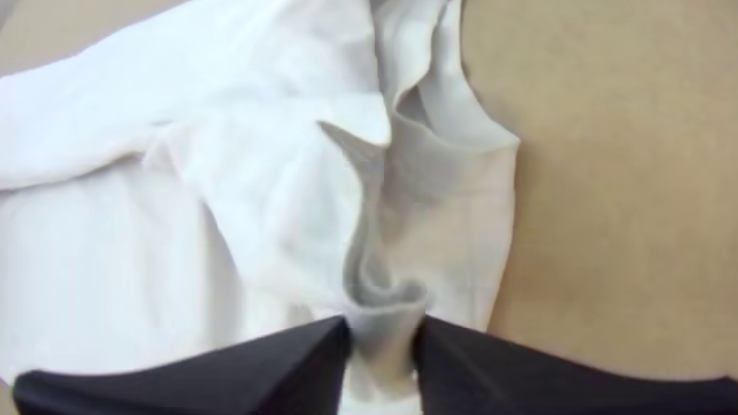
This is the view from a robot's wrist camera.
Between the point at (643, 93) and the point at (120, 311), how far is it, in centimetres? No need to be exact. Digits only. 34
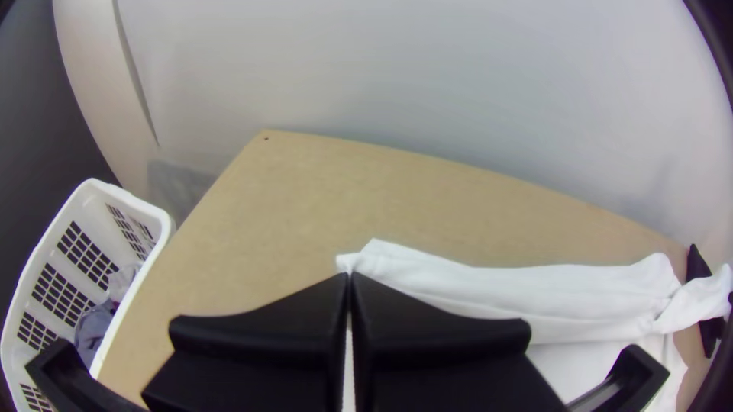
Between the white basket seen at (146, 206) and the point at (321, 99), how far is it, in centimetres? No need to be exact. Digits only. 32
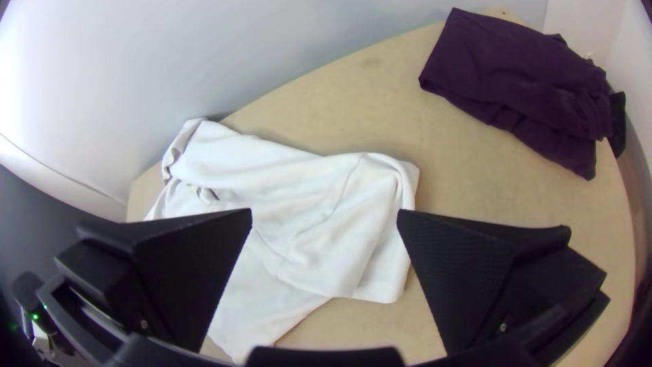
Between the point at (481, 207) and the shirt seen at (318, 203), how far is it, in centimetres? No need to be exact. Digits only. 19
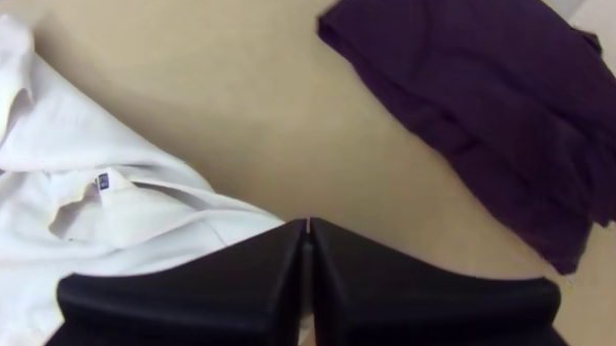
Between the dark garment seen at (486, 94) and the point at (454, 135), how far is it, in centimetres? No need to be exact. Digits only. 3
